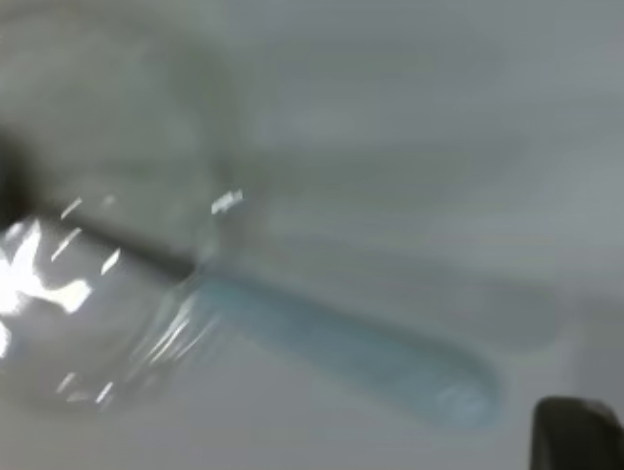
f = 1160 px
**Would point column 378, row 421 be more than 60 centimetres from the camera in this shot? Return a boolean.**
False

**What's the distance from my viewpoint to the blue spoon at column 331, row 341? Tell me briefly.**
The blue spoon at column 331, row 341 has a depth from the camera of 23.9 centimetres.

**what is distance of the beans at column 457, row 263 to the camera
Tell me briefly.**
I can't see the beans here.

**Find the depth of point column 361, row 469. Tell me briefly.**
Looking through the camera, point column 361, row 469 is about 24.0 centimetres away.

